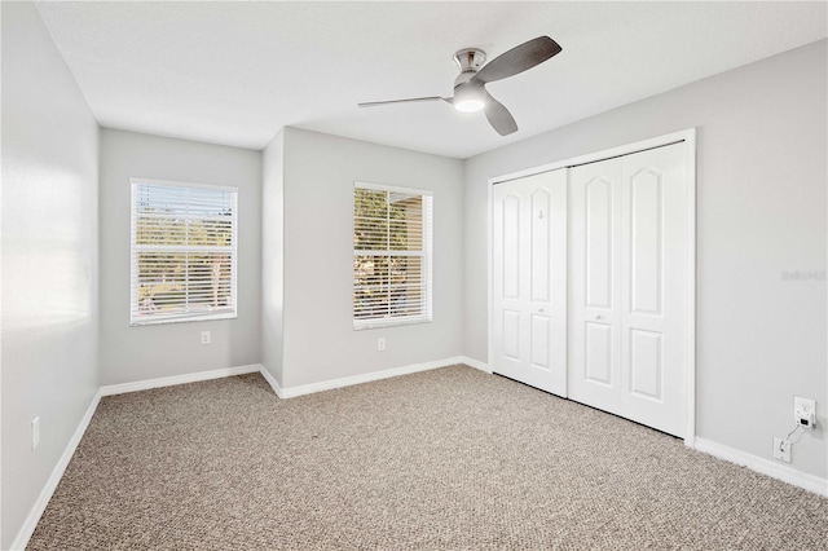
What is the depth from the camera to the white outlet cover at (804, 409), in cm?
235.0
